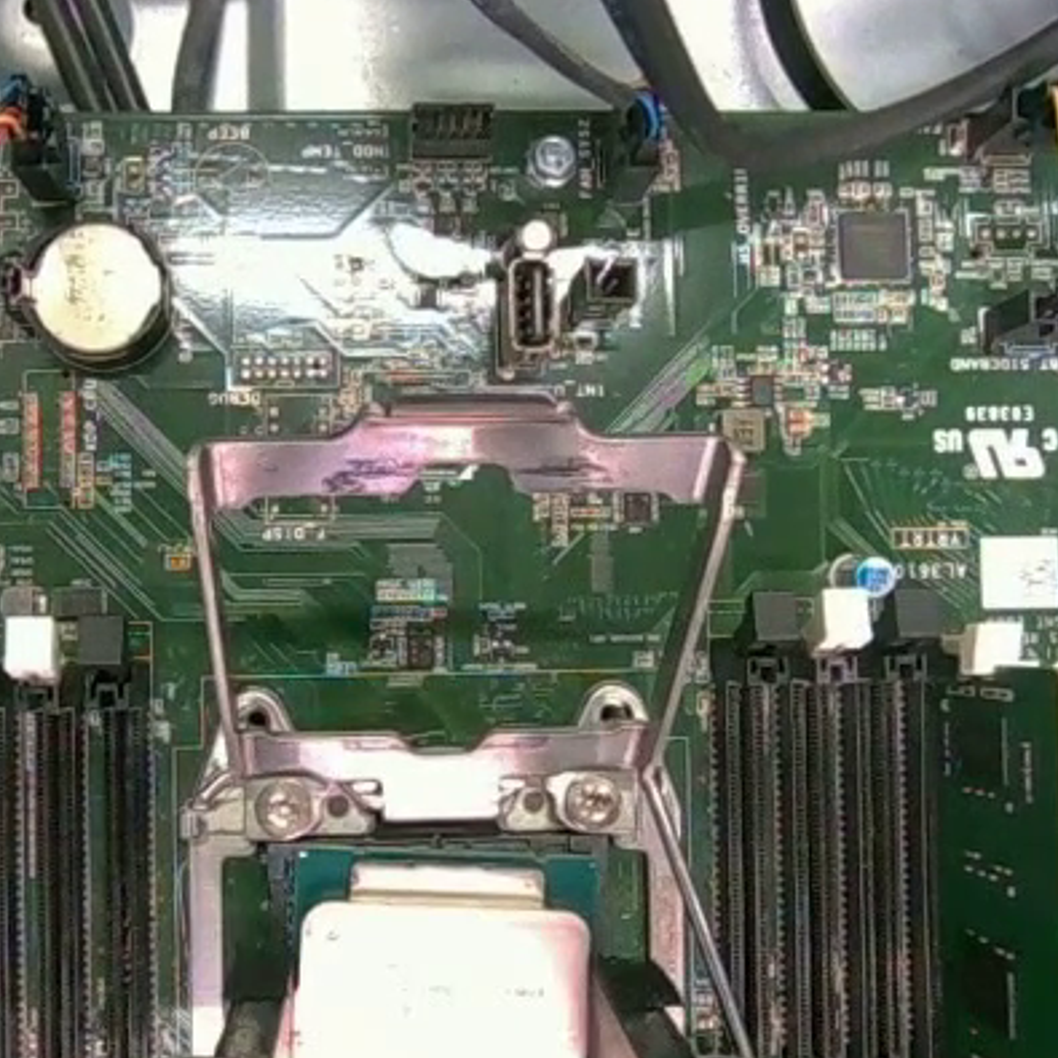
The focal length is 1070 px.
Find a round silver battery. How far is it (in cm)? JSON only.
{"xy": [97, 293], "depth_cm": 16.1}
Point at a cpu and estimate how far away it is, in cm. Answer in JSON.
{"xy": [427, 1035], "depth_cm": 15.2}
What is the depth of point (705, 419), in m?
0.169
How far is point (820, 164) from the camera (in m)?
0.171
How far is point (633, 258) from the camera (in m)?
0.169
